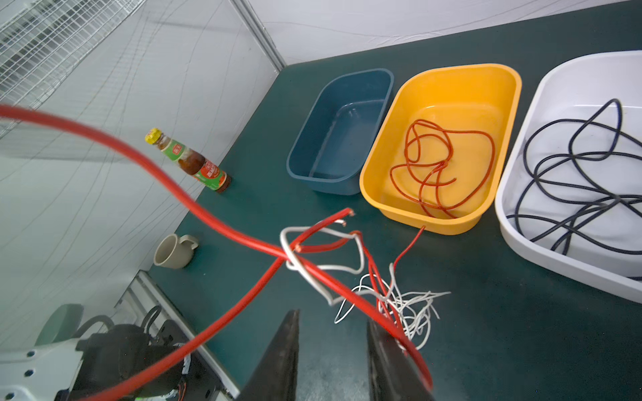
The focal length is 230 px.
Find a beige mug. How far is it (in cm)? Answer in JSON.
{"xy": [175, 251], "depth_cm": 47.7}
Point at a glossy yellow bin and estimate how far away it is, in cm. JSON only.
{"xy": [466, 98], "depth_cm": 38.0}
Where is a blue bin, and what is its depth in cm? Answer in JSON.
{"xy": [333, 144], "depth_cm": 49.4}
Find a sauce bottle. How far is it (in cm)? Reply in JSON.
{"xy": [192, 162], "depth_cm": 51.2}
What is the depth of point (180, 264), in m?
0.496
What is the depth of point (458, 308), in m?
0.262
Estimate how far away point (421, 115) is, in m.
0.418
